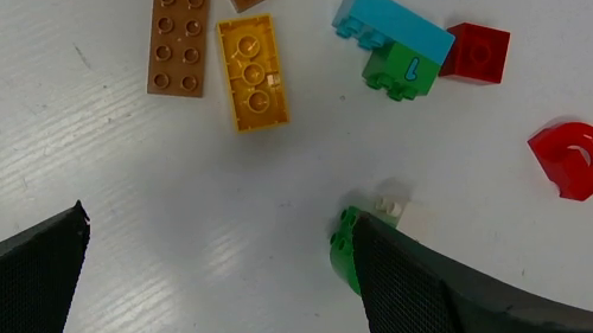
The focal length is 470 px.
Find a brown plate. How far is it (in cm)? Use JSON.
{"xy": [179, 39], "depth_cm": 27.0}
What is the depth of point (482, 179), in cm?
30.9
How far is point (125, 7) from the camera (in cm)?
27.3
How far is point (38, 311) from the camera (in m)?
0.11
